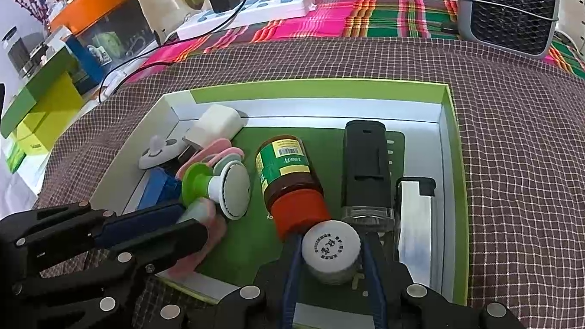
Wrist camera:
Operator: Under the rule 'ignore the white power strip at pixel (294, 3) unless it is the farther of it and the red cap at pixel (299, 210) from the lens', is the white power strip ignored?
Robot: no
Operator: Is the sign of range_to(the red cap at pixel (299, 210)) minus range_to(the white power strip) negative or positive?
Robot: negative
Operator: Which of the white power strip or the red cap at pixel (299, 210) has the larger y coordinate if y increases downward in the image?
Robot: the red cap
